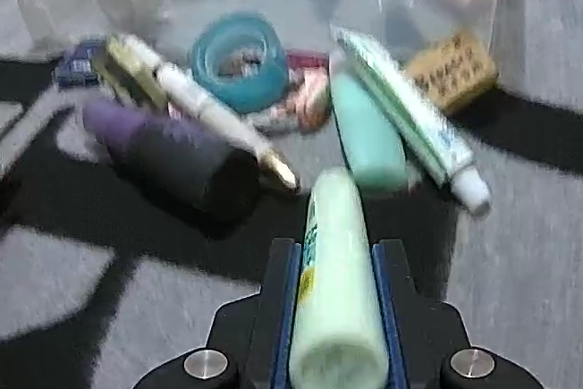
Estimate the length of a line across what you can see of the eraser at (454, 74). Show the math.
Actual size ≈ 2.7 cm
Edge pixels: (433, 44), (472, 100)
Size in pixels = √((472 − 433)² + (100 − 44)²) = 68 px
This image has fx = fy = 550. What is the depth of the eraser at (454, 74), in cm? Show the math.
Depth = focal length × actual size ÷ size in pixels = 550 × 2.7 ÷ 68 = 21.8 cm
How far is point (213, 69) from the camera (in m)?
0.231
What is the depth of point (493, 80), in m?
0.206
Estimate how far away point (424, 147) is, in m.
0.188
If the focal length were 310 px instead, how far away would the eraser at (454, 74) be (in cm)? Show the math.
Depth = focal length × actual size ÷ size in pixels = 310 × 2.7 ÷ 68 = 12.3 cm
